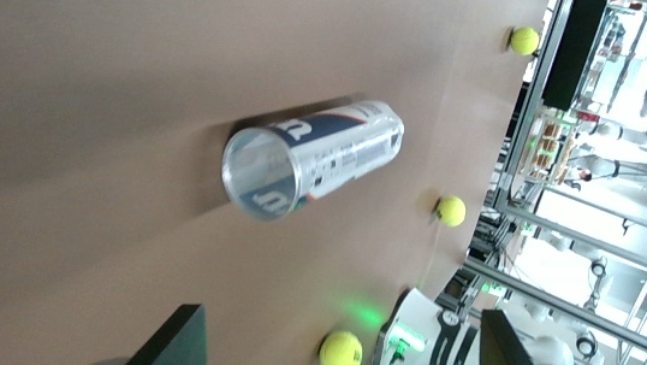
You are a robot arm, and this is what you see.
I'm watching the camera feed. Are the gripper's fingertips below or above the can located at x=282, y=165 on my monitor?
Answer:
below
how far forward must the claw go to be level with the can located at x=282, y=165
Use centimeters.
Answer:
20.2 cm
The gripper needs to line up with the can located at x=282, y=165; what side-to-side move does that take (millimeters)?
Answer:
61 mm to the left
